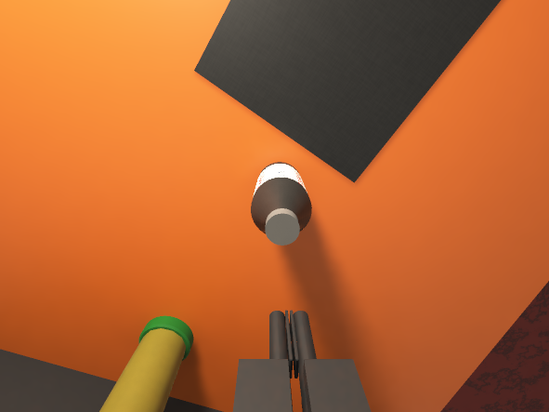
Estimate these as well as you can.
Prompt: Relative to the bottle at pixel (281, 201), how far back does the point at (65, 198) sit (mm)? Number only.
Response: 142

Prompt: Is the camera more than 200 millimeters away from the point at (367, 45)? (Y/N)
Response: Y.

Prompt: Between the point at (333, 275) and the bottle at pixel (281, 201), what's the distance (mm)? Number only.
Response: 236

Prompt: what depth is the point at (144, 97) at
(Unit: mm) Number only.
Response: 342

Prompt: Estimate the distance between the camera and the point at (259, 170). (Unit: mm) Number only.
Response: 375

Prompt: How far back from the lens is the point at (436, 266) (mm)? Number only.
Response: 424

